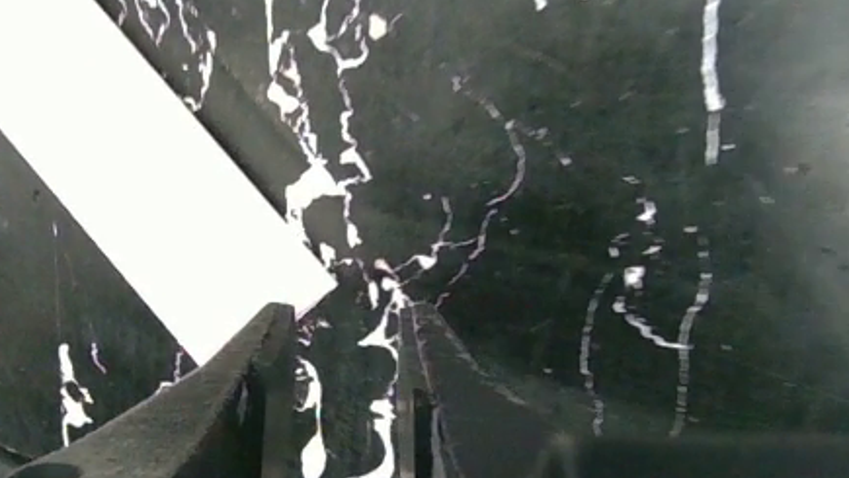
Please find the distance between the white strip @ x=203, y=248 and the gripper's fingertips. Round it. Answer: ~5 centimetres
